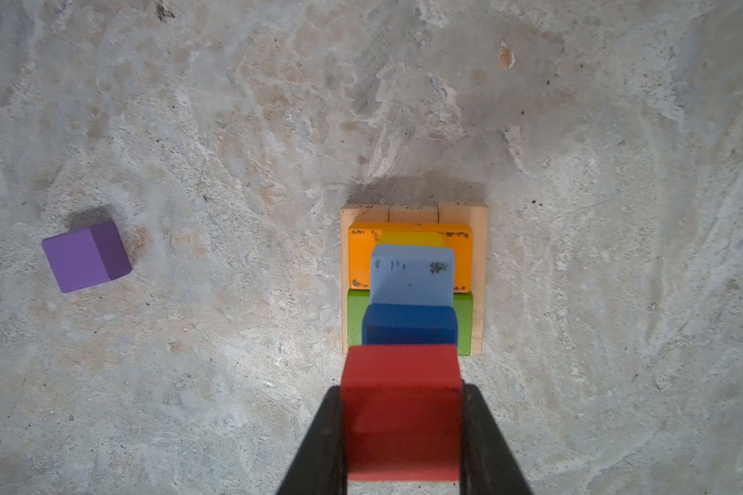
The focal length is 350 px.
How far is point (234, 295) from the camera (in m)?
0.20
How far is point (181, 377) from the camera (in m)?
0.21
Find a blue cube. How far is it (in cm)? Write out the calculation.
Pixel: (411, 325)
Opposite edges: (362, 324), (457, 324)
Size in the image = 457 − 362 = 95 px
Real size ≈ 3.0 cm
Distance from the camera = focal length × real size ÷ size in the image = 350 × 3.0 ÷ 95 = 11.1 cm
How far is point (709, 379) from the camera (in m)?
0.20
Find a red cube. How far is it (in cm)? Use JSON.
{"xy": [401, 405], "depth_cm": 8.7}
